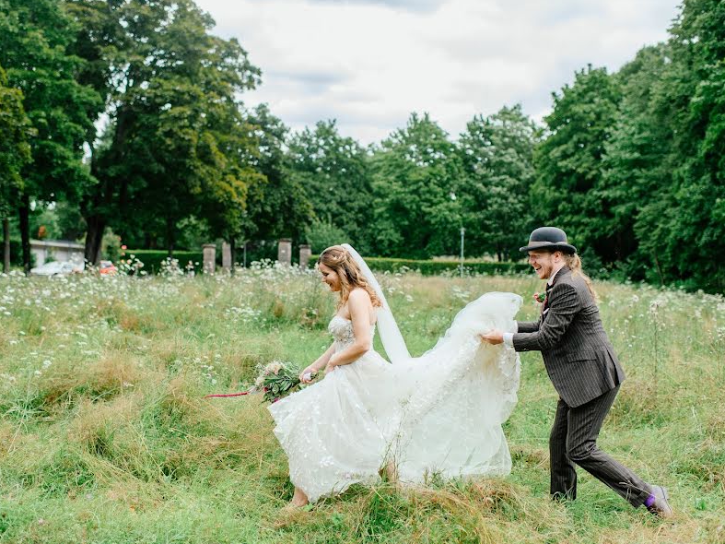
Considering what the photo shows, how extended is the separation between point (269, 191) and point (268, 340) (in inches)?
1192

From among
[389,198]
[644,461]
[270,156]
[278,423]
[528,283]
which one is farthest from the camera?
[389,198]

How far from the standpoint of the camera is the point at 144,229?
35897 millimetres

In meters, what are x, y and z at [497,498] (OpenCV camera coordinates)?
(1.00, 1.67, 4.50)

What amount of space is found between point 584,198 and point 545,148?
4056 mm

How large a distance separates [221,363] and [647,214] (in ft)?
74.3

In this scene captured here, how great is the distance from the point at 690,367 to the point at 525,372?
204 cm

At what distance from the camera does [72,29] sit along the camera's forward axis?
77.8ft

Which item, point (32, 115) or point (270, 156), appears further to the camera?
point (270, 156)

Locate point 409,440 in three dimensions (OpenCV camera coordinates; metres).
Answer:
(0.36, 1.28, 4.64)

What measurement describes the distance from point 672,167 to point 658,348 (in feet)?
66.0

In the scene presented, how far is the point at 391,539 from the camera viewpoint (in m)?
3.95

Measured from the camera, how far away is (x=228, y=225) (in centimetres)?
3029

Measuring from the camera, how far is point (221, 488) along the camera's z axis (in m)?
4.75

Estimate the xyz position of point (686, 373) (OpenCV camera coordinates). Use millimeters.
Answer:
(3847, 1208, 7287)

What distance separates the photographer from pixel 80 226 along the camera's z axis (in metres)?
65.2

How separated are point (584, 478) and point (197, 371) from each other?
425 cm

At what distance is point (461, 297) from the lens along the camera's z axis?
12497 millimetres

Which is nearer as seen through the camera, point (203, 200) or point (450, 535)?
point (450, 535)

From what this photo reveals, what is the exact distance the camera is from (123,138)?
2685cm

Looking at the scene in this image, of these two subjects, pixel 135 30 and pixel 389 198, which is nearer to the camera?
pixel 135 30

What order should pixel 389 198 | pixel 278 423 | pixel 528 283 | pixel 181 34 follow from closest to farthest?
pixel 278 423 < pixel 528 283 < pixel 181 34 < pixel 389 198

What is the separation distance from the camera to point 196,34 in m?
26.2
